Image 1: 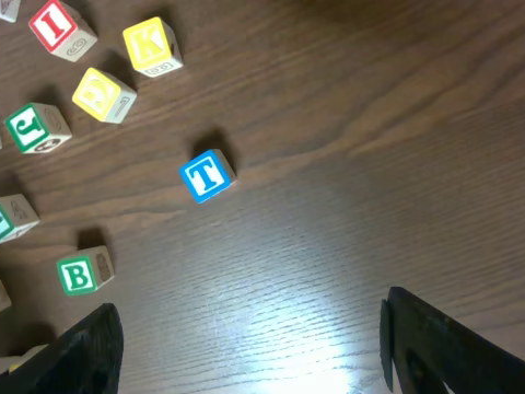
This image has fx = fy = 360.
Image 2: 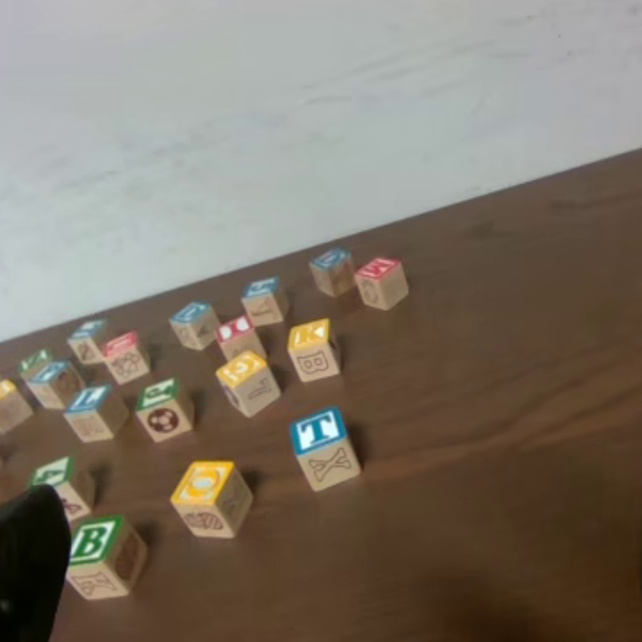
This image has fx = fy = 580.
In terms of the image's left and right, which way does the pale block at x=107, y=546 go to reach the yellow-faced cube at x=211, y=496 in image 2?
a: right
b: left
a
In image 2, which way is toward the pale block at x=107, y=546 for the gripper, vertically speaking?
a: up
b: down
b
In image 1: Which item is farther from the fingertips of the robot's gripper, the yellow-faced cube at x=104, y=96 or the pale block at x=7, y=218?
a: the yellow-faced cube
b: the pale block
b
